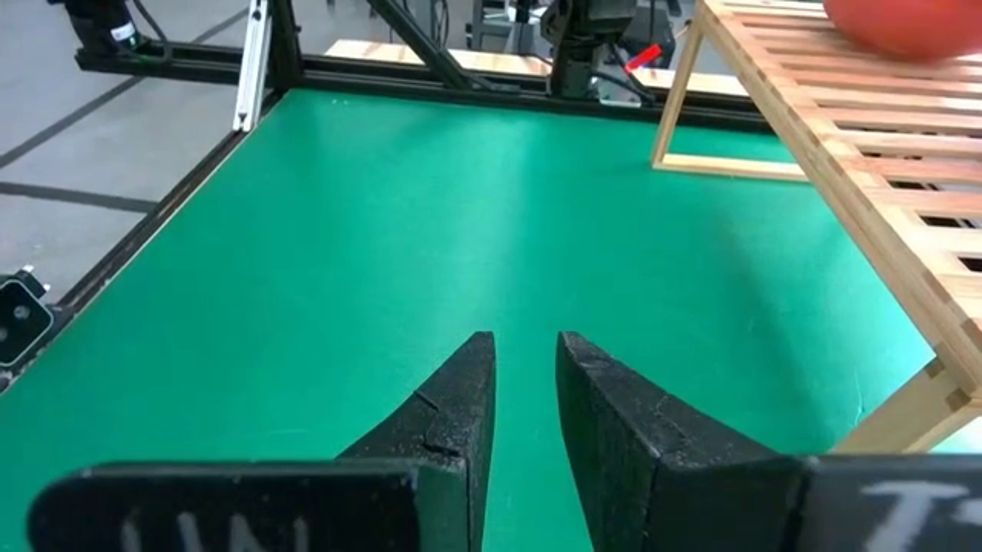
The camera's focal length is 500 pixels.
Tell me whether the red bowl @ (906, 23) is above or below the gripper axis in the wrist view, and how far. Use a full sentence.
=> In the gripper's frame, the red bowl @ (906, 23) sits relative to its pointing line, up or down, at 9.5cm up.
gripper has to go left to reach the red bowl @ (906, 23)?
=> no
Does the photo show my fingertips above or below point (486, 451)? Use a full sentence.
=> The fingertips appear above point (486, 451) in the photo.
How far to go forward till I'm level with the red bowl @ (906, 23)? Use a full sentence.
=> The gripper's remaining advance to be level with the red bowl @ (906, 23) is 26.1cm.
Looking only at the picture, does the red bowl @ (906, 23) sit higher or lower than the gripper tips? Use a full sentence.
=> The red bowl @ (906, 23) is higher in the picture.
